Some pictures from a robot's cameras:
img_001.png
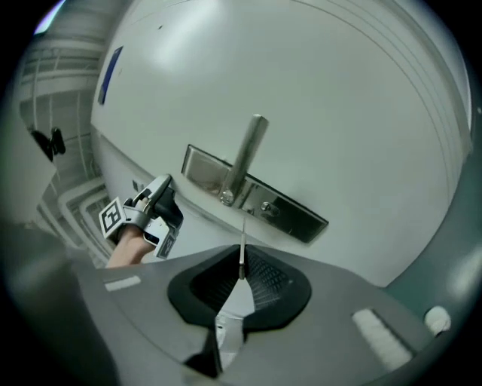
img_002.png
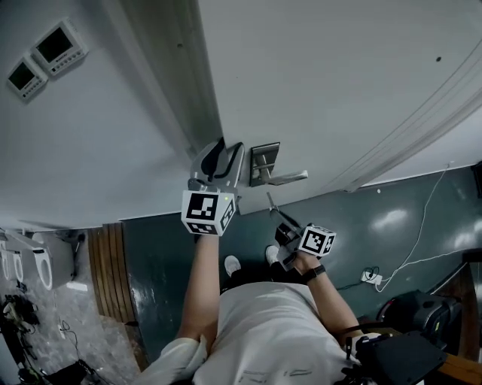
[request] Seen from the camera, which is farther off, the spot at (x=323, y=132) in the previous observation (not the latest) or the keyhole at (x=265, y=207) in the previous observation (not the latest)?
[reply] the keyhole at (x=265, y=207) in the previous observation (not the latest)
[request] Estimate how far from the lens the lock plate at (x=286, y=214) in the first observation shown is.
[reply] approximately 217 millimeters
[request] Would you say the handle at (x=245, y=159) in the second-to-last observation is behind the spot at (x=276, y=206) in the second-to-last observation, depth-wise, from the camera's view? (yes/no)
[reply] no
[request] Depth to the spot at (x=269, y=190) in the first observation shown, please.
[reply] approximately 207 millimeters
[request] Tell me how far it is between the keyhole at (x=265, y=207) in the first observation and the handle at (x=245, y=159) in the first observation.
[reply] approximately 119 millimeters
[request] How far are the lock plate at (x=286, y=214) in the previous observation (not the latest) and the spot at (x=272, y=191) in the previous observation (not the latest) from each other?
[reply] approximately 58 millimeters
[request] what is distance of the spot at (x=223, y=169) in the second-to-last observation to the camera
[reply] approximately 209 millimeters
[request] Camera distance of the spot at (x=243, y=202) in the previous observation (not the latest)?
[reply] approximately 227 millimeters
